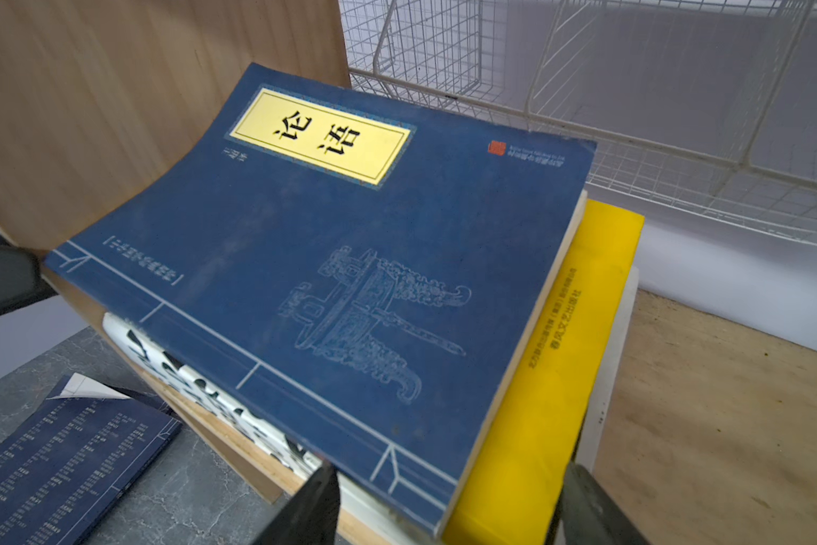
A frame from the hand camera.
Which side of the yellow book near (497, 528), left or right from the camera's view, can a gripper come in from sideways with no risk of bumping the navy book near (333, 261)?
Right.
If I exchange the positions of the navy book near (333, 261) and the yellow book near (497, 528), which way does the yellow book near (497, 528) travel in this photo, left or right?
Left.
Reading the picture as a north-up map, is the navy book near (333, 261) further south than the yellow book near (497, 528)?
No.
